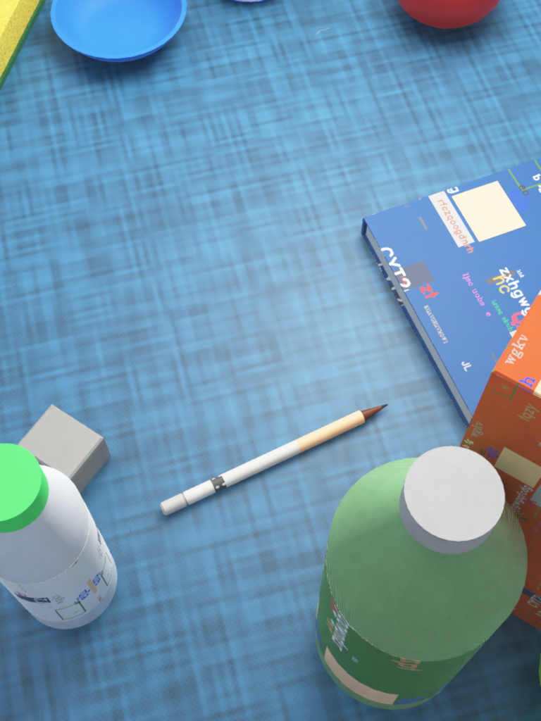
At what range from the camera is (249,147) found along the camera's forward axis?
0.59 meters

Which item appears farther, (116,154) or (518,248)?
(116,154)

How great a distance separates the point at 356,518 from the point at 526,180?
0.995 feet

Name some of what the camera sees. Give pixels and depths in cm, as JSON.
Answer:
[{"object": "block", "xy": [66, 446], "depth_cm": 47.5}, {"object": "pen", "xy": [267, 460], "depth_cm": 49.0}]

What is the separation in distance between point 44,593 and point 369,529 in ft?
0.51

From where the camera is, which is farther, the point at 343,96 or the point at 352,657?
the point at 343,96

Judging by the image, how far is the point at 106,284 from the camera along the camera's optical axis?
0.55 m

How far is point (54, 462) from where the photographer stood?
0.47 metres

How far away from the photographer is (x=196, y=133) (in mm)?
599

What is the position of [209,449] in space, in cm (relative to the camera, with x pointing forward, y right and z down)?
(50.0, -3.2, 4.6)

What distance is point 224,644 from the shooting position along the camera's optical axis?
0.45 meters

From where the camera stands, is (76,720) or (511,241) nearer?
(76,720)

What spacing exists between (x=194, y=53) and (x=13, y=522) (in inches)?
15.22

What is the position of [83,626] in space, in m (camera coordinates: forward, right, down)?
(0.458, -0.089, 0.126)

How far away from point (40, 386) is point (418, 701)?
0.818 ft

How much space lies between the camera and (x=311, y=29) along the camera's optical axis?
64.1 cm

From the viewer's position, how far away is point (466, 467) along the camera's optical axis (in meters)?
0.29

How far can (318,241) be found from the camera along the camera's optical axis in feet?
1.84
